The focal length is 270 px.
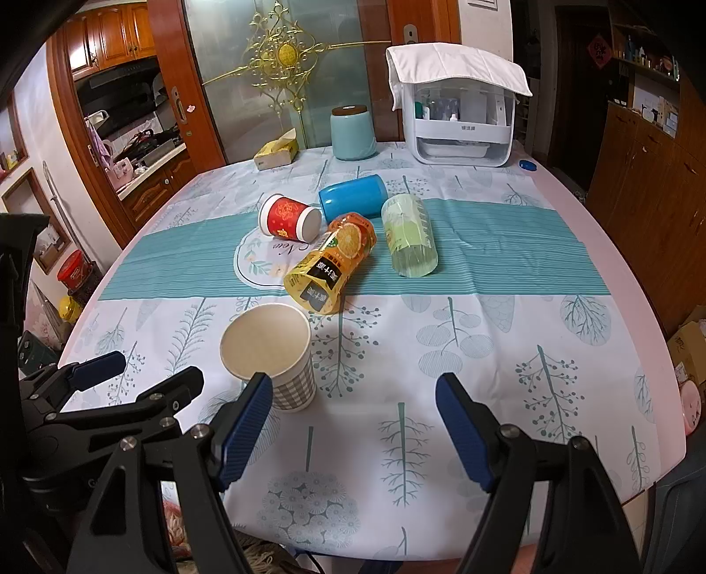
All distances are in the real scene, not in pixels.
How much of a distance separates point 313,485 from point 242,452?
0.158 metres

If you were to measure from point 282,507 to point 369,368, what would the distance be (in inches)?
6.32

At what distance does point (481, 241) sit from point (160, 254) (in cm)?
61.5

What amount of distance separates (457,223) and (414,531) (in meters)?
0.414

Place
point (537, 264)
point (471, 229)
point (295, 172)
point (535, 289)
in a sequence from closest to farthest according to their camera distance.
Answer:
point (535, 289)
point (537, 264)
point (471, 229)
point (295, 172)

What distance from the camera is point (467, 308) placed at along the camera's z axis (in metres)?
0.296

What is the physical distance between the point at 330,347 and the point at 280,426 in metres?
0.099

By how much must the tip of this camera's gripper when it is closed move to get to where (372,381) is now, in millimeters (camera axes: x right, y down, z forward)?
(16, 39, 125)

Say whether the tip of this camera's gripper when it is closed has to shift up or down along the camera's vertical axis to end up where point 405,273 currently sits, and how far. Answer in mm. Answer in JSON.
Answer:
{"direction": "up", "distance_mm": 75}

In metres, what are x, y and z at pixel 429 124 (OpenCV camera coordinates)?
(0.161, -0.382, 0.468)

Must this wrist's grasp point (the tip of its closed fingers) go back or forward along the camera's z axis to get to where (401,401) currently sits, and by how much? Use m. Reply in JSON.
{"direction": "forward", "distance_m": 0.108}

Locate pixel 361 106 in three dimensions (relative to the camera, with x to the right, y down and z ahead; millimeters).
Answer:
(18, -487, 537)

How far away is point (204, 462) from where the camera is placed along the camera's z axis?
6.2 centimetres

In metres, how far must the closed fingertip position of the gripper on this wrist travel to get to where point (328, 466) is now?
0.132

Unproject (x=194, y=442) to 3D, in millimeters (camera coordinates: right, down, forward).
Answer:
(-51, 44, 67)

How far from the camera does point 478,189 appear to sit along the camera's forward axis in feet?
1.548

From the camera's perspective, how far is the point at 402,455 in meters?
0.205

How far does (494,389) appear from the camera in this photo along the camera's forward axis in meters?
0.230

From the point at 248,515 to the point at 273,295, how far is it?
26.4 centimetres

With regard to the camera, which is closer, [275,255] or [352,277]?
[352,277]

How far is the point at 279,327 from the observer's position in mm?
216

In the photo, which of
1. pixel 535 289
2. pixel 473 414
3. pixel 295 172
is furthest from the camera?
pixel 295 172

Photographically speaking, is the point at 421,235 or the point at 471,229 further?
the point at 471,229

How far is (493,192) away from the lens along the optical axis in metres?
0.459

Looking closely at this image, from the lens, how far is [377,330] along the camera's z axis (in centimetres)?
29.3

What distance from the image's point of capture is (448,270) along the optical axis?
1.104 feet
